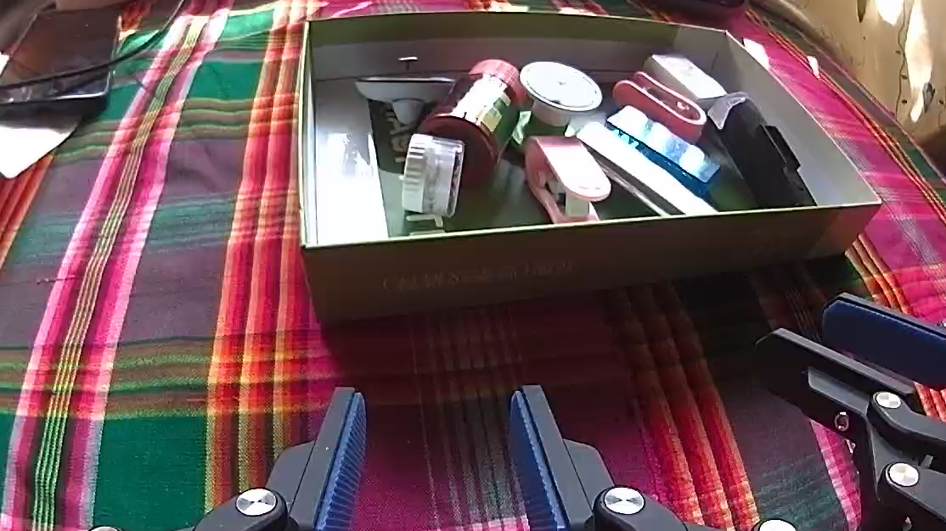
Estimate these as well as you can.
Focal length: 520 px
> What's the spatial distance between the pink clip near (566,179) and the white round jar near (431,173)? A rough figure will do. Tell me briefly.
About 2 in.
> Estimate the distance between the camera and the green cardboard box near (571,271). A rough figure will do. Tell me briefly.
That's 6 in.
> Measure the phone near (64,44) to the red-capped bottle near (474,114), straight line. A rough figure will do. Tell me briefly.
The distance is about 11 in.
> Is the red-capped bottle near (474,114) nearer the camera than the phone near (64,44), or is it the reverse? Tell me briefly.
The red-capped bottle is closest.
